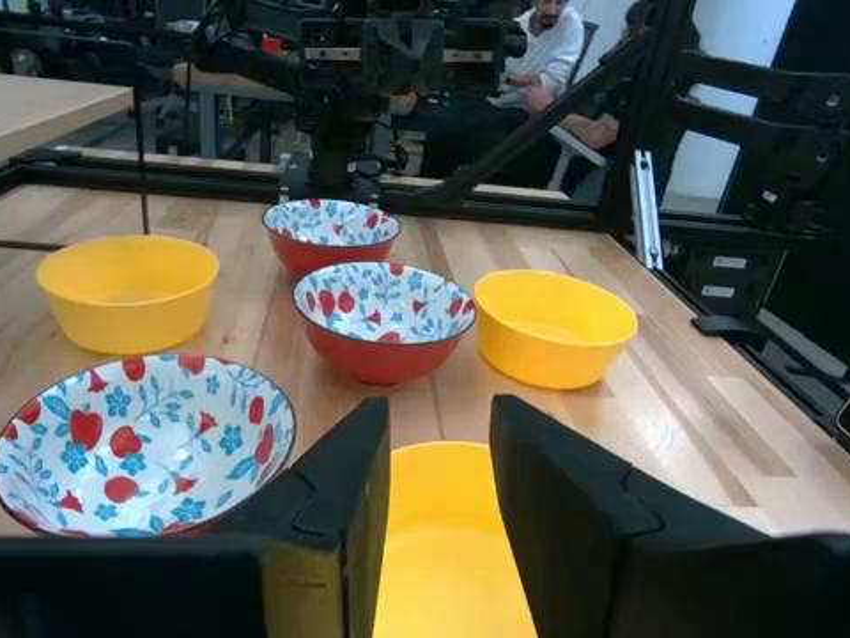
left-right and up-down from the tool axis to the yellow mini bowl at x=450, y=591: Right: 15 mm, down: 141 mm.
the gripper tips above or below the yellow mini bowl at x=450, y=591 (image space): Above.
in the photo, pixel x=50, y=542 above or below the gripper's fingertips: Below.
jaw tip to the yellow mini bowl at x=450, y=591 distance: 174 mm.
